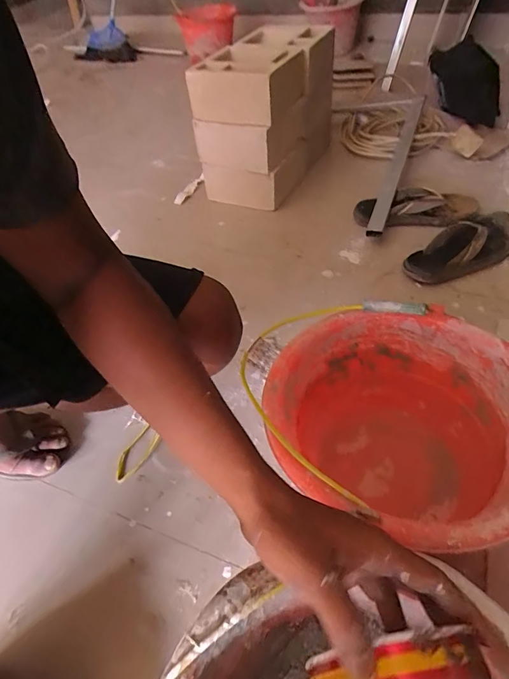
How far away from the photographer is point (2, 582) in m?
0.539

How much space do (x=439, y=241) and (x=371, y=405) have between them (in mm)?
461

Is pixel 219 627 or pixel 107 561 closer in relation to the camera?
pixel 219 627

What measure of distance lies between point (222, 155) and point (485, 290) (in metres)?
0.689

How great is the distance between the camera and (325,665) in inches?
9.32

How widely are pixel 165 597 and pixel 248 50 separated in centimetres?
124.2

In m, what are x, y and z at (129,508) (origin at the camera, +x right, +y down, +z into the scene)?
(-0.173, 0.234, 0.580)

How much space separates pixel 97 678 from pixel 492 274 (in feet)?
2.952

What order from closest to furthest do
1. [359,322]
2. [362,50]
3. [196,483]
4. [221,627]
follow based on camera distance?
[221,627] < [359,322] < [196,483] < [362,50]

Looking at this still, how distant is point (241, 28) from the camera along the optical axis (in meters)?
2.364

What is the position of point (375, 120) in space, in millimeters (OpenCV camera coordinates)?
(415, -750, 1433)

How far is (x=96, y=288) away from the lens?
12.93 inches

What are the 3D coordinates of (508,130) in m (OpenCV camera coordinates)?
(0.730, -0.598, 1.202)

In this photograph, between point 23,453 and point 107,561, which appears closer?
point 107,561

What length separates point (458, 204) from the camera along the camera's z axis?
0.985 meters

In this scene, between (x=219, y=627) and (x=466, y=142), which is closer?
(x=219, y=627)

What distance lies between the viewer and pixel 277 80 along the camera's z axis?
105.8 cm

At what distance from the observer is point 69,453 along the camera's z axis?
2.146ft

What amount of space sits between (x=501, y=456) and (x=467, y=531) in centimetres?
17.2

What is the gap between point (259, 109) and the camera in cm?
91.9

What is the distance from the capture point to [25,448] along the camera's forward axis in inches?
24.20

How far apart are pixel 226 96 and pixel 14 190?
0.841 meters

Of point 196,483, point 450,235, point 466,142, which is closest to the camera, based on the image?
point 196,483
